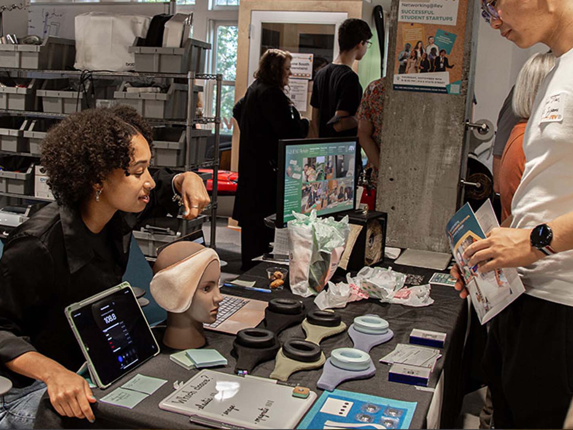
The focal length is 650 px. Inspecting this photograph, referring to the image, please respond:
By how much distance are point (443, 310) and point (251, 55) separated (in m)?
4.80

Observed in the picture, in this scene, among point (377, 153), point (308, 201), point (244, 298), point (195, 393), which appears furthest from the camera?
point (377, 153)

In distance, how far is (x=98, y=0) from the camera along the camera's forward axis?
6391 millimetres

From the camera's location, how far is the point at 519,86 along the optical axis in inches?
95.6

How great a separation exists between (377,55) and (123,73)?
309cm

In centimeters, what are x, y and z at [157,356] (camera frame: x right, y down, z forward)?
(-32, 35, 160)

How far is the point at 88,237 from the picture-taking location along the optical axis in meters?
1.67

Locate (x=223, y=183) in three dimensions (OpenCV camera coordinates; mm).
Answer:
(-636, -313, 6547)

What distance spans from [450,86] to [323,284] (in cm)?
122

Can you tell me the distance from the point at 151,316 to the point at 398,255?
3.96ft

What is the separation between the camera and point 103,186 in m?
1.66

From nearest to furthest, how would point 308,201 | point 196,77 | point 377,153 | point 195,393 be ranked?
1. point 195,393
2. point 308,201
3. point 377,153
4. point 196,77

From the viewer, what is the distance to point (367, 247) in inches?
104

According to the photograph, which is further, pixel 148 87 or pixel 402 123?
pixel 148 87

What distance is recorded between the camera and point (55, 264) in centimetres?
158

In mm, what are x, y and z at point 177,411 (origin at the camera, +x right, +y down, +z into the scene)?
(-219, 393, 1308)

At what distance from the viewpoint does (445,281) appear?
2.49 meters

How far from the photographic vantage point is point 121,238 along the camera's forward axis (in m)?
1.81

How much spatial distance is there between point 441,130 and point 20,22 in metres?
3.86

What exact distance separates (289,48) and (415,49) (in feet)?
11.8

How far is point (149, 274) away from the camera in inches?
91.4

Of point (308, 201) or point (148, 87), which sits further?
point (148, 87)

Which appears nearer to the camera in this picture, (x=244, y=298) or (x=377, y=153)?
(x=244, y=298)
